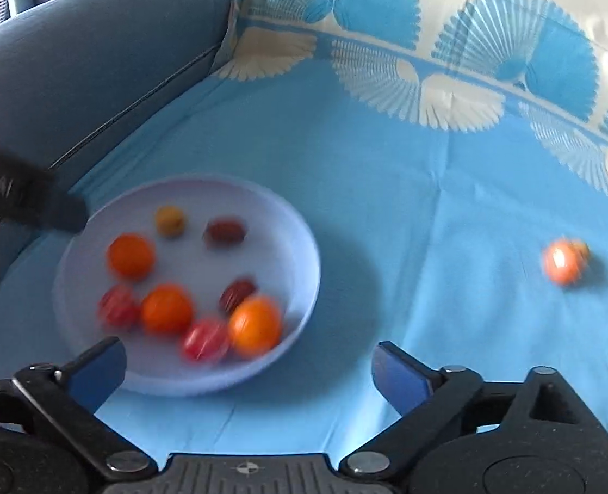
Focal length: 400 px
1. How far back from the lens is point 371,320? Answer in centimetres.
29.7
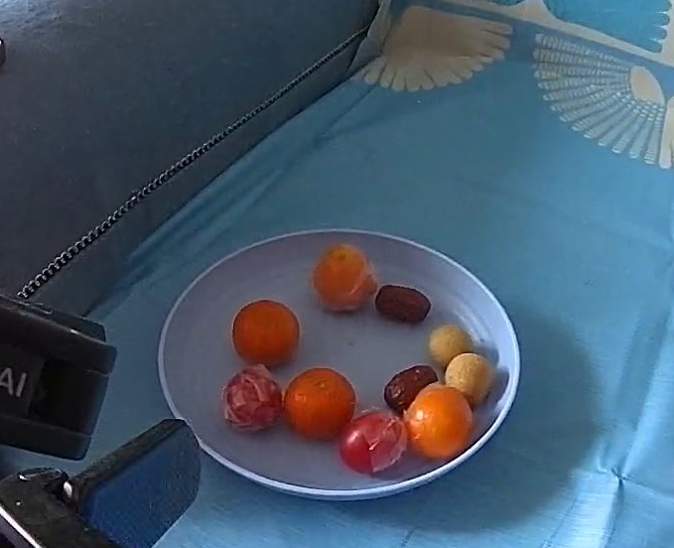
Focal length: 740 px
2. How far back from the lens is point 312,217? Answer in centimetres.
53.3
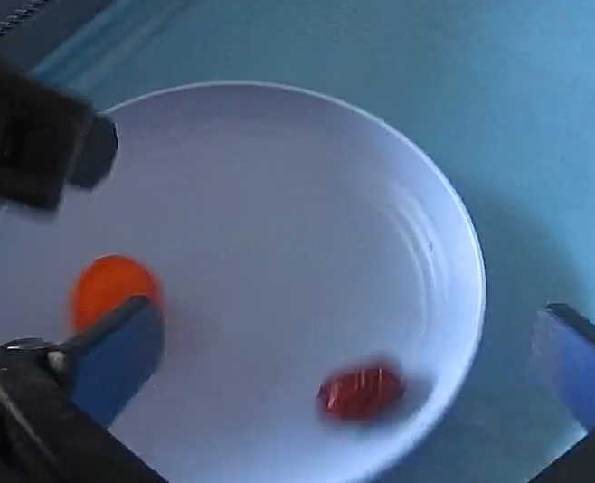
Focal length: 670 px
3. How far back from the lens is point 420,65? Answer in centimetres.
36.4
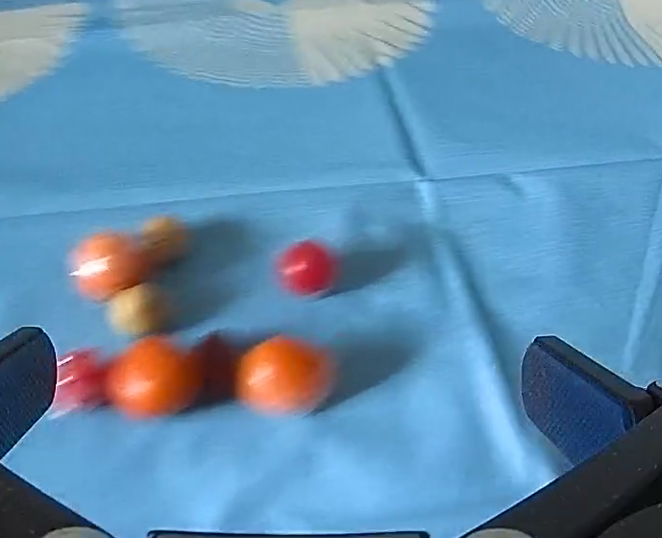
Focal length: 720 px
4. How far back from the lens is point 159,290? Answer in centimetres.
37.4
